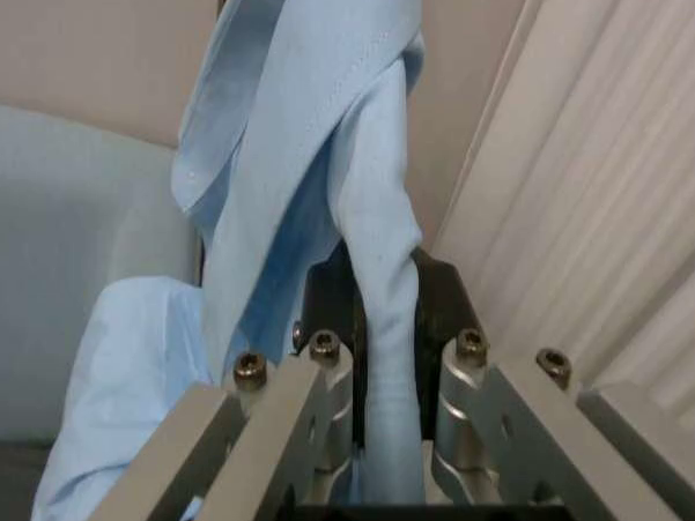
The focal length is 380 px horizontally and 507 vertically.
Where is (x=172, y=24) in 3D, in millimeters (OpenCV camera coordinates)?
(-215, -217, 453)

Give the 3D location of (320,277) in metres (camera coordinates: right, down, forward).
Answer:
(-0.008, 0.004, 0.117)

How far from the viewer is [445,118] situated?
606 mm

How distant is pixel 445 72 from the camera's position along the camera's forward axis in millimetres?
575

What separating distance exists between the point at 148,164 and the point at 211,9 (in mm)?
175

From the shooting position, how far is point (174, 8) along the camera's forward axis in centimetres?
44.7

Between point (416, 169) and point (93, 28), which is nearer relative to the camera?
point (93, 28)

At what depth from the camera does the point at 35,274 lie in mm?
442

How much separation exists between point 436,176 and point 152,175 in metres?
0.445

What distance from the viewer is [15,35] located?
0.418 metres

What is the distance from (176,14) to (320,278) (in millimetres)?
451

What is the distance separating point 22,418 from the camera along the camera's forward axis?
1.687 feet

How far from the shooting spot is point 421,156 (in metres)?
0.625

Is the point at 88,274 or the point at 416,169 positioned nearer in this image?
the point at 88,274

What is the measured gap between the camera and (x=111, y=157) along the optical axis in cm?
48.6

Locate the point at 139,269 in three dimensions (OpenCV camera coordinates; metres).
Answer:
(-0.263, 0.009, 0.464)

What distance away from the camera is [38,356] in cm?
48.0

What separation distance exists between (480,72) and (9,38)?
0.619 meters

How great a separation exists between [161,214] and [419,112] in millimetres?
396

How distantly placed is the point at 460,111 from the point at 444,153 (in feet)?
0.181
